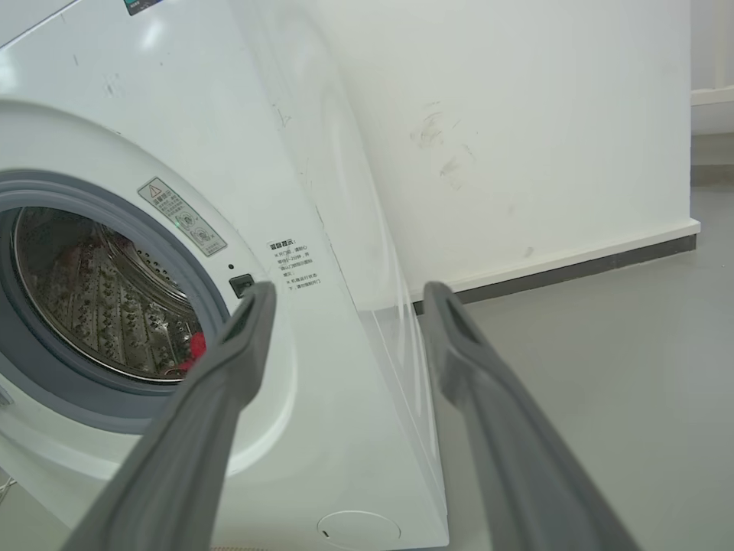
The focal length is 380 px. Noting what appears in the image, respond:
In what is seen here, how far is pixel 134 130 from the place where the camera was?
27.1cm

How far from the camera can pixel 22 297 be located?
0.470 metres

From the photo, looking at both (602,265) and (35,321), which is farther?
(602,265)

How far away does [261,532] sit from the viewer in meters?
0.541

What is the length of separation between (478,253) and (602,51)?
0.485 m

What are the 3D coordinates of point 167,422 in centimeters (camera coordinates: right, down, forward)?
(-3.6, 2.7, 6.6)

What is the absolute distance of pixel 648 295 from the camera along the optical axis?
869 mm

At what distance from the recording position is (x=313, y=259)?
1.045ft

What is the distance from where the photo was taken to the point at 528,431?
69 mm

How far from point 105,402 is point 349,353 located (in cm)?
36.9

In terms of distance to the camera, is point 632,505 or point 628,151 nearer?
point 632,505

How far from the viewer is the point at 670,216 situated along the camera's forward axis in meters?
0.903

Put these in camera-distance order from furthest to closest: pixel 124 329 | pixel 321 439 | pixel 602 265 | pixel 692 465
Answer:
pixel 602 265 > pixel 124 329 > pixel 692 465 > pixel 321 439

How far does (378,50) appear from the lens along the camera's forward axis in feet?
2.537

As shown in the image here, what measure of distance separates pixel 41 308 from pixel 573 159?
1.030 meters

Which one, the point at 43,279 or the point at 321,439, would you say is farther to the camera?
the point at 43,279

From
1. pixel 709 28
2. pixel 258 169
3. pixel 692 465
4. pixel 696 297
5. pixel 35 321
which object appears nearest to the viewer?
pixel 258 169

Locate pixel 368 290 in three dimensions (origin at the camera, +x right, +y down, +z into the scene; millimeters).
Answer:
(1, 16, 415)

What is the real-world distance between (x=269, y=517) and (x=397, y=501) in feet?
0.614

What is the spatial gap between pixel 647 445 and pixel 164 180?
749 millimetres

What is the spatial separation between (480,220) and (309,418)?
68.5 cm

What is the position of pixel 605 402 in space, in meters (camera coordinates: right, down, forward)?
(0.417, 0.222, 0.680)

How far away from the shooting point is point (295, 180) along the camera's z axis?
28.5 cm
